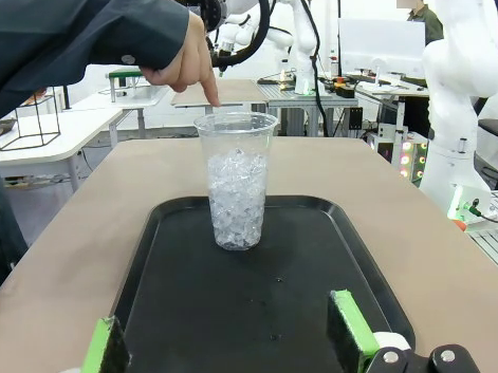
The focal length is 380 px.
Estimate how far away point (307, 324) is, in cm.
32.5
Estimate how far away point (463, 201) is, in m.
0.70
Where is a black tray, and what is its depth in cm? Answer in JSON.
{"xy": [295, 285], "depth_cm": 37.8}
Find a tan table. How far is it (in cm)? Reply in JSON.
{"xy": [464, 285], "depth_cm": 35.4}
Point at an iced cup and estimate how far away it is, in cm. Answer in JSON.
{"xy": [237, 190], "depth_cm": 40.3}
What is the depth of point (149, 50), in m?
0.33
